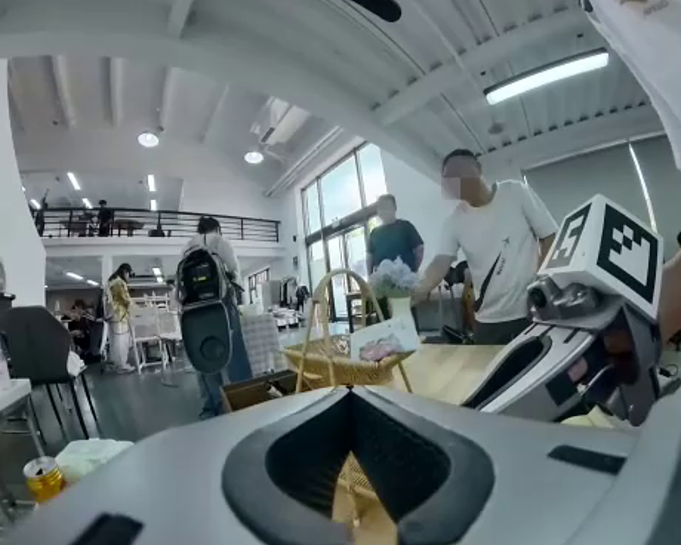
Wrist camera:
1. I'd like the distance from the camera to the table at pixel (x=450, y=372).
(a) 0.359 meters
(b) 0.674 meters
b
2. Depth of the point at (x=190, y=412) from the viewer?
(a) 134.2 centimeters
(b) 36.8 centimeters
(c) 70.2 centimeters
a
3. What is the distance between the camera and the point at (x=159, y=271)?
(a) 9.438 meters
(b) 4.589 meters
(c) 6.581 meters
b
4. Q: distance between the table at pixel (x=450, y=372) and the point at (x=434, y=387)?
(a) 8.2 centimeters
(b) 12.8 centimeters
b
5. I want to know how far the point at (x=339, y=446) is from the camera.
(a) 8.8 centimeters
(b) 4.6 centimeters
a
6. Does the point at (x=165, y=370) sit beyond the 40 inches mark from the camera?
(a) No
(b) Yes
b
